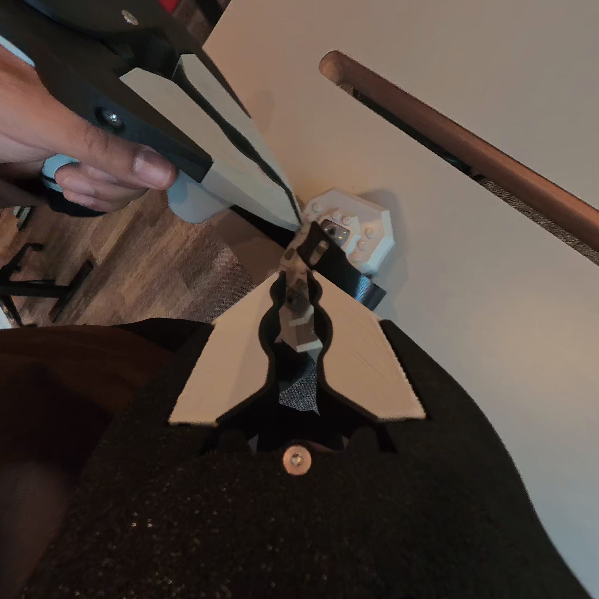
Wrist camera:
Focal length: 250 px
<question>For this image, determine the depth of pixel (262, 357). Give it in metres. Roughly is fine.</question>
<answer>In this image, the depth of pixel (262, 357) is roughly 0.08 m.</answer>
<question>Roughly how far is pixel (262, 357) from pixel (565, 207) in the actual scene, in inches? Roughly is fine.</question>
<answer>The distance separating pixel (262, 357) and pixel (565, 207) is roughly 7 in.</answer>
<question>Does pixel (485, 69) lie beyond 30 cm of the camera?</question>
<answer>Nope</answer>
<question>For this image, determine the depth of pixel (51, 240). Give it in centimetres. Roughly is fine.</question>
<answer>Pixel (51, 240) sits 194 cm from the camera.</answer>
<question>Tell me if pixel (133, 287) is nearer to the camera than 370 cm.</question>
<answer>Yep</answer>
